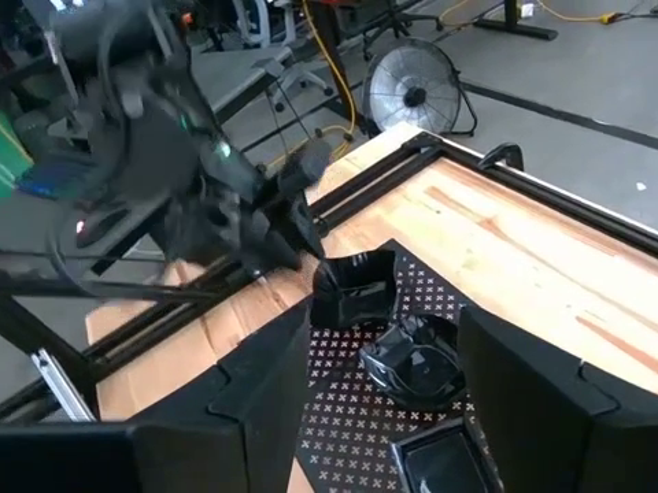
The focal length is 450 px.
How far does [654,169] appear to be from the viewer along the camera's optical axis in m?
1.831

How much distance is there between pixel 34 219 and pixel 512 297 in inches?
42.63

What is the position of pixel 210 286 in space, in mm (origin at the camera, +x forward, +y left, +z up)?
(766, 202, -69)

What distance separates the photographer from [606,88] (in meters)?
2.366

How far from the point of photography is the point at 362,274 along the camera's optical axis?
0.489 meters

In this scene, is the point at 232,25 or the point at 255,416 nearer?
the point at 255,416

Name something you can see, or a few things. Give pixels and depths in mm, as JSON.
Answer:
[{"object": "plate", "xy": [354, 280], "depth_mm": 490}]

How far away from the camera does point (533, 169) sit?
2091mm

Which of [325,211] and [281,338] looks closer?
[281,338]

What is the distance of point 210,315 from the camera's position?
743 millimetres

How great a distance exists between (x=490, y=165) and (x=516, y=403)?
752 mm

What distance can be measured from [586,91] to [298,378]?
2877 millimetres

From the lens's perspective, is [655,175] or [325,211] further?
[655,175]

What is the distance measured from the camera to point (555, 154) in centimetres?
211.1

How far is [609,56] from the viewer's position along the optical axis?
2584 mm

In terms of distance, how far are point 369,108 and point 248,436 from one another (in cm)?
230.7

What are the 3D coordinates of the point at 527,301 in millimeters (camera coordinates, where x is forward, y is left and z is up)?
(563, -257, -72)

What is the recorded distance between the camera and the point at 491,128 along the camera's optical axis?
2.461 m
